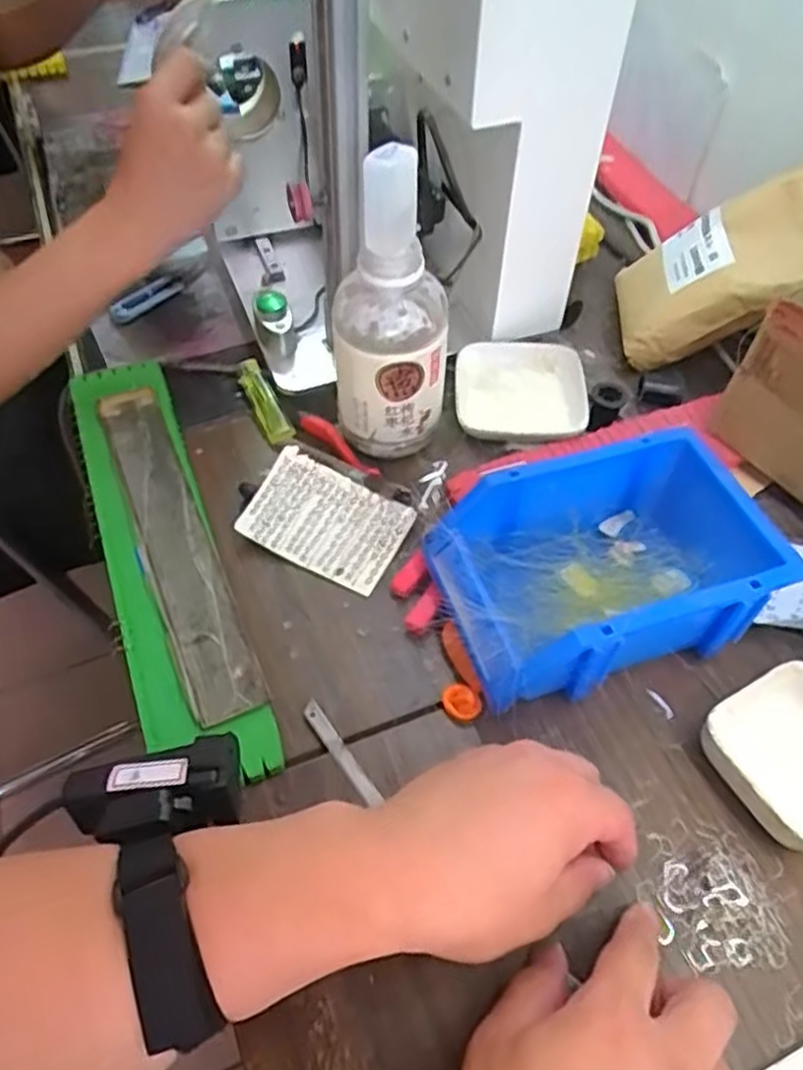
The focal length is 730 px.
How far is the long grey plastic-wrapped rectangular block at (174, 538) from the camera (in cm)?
47.9
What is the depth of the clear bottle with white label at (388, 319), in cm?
47.1
